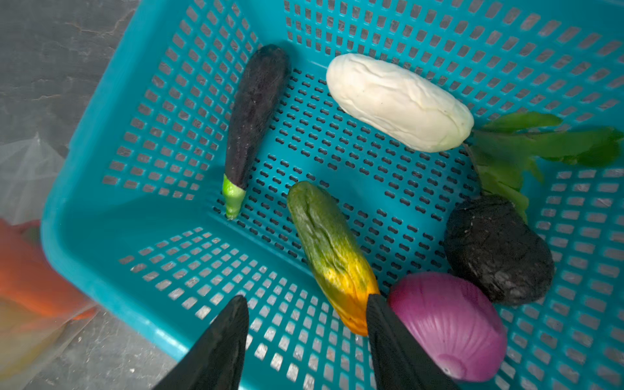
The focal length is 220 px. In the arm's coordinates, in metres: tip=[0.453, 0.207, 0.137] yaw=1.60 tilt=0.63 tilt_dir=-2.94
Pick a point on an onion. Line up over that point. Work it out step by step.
Onion: pixel (445, 324)
Where the gripper would land: (316, 271)
Offset right in the picture ≈ 0.084 m
Offset up in the picture ≈ -0.025 m
Picture right, in the arm's axes = (cos(yaw), sin(yaw)) = (cos(1.60), sin(1.60)) = (-0.029, 1.000)
Picture up, in the arm's axes = (-sin(yaw), cos(yaw)) = (-1.000, -0.029)
Move = offset right × picture right + offset up × picture up = 0.084 × (-0.029, 1.000) + (-0.025) × (-1.000, -0.029) = (0.023, 0.085) m
New position = tip + move = (0.453, 0.207) + (0.023, 0.085) = (0.476, 0.292) m
Distance to move = √(0.023² + 0.085²) = 0.088 m
Lined up before the move (within 0.02 m)? 0.088 ≥ 0.02, so no
